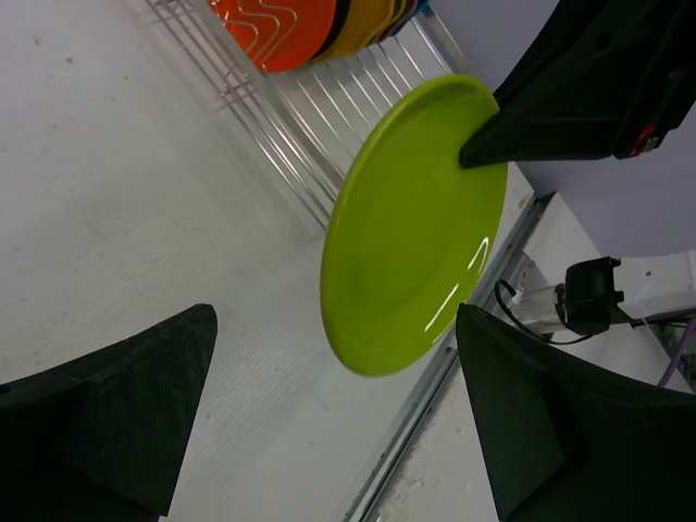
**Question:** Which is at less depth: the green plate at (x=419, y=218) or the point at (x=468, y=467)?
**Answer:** the green plate at (x=419, y=218)

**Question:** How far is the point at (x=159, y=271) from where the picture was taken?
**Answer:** 381 millimeters

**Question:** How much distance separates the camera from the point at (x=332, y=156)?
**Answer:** 528 millimeters

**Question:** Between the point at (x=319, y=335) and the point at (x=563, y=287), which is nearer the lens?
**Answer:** the point at (x=319, y=335)

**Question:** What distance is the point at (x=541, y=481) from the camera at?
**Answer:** 84 millimeters

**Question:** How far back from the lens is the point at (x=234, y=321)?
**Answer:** 409 millimeters

